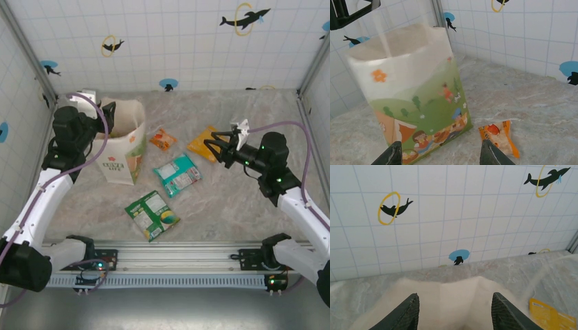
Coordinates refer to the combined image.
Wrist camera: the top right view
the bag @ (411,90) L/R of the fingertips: Left.
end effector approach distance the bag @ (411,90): 213 millimetres.
